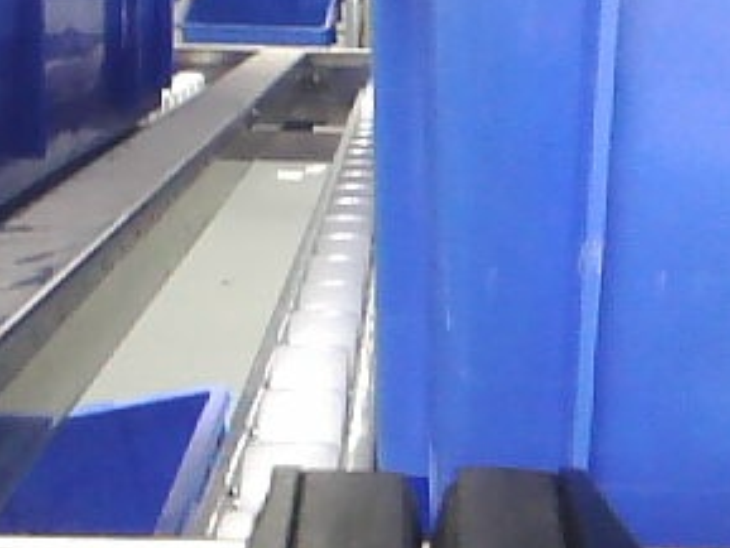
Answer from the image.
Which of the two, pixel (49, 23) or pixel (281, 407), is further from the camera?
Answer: pixel (49, 23)
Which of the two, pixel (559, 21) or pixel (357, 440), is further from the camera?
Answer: pixel (357, 440)
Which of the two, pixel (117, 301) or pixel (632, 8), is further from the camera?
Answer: pixel (117, 301)
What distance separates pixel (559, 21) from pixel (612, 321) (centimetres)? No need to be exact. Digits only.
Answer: 6
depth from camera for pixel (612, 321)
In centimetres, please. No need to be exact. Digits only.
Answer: 23
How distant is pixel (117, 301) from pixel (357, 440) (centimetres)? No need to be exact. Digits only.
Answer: 12
